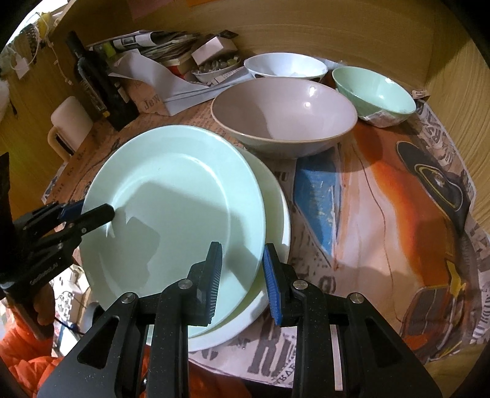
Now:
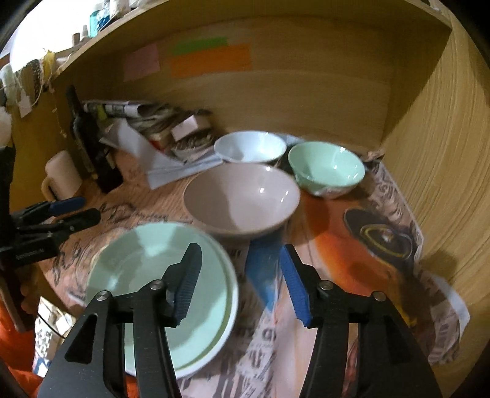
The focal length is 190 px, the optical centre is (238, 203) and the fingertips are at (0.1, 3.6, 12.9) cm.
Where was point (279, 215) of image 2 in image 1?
[332, 130]
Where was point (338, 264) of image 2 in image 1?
[399, 198]
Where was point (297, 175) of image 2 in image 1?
[346, 93]
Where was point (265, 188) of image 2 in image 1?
[310, 101]
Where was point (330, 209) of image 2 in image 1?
[381, 138]
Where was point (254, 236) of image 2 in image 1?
[300, 154]
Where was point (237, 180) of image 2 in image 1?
[275, 93]
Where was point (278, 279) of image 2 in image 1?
[335, 210]
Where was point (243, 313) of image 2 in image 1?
[294, 255]
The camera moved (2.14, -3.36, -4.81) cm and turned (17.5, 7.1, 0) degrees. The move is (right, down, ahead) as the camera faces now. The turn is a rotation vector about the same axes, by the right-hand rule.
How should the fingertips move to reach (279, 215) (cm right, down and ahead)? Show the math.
In image 1: (332, 130)
Lens distortion: too large to triangulate
Estimated depth ≈ 25.6 cm
Right of the camera = (x - centre x) * depth / focal length = (279 - 238) * 25.6 / 190 = 5.5 cm
Down from the camera = (y - centre y) * depth / focal length = (215 - 203) * 25.6 / 190 = 1.6 cm
From the fingertips = (right, down, depth) - fingertips = (5.5, 1.6, 25.6) - (0.1, 3.6, 12.9) = (5.4, -2.0, 12.7) cm
Would closing now pinch that exact spot? no
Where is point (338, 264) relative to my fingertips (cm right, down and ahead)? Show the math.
In image 1: (399, 198)
Lens distortion: too large to triangulate
Estimated depth ≈ 20.0 cm
Right of the camera ≈ 12.1 cm
Down from the camera ≈ 7.4 cm
From the fingertips = (right, down, depth) - fingertips = (12.1, 7.4, 20.0) - (0.1, 3.6, 12.9) = (12.0, 3.8, 7.1) cm
Would closing now pinch that exact spot? no
